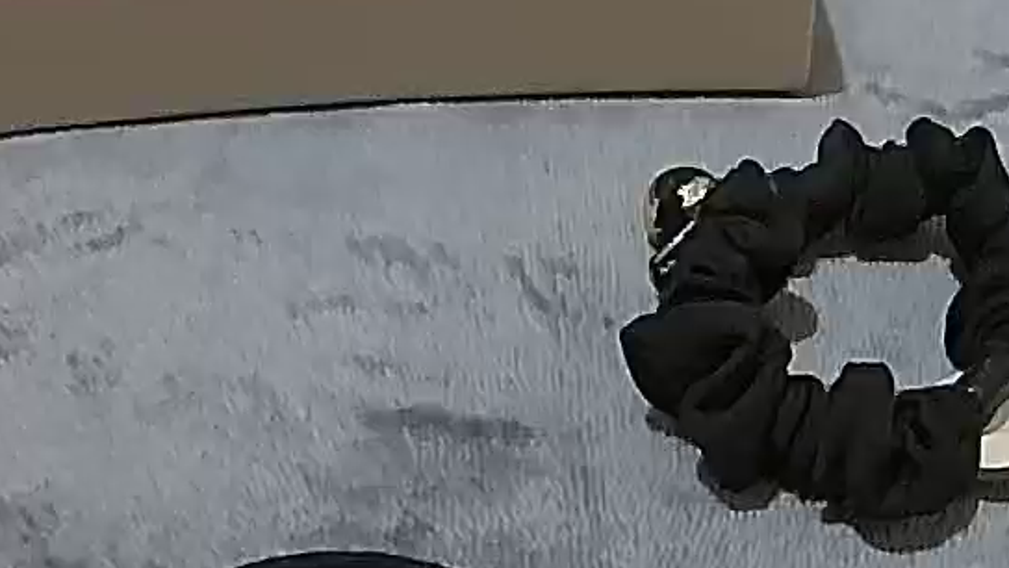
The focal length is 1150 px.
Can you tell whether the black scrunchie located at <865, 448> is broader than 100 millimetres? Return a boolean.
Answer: False
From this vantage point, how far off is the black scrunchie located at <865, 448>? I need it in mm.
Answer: Its depth is about 139 millimetres.
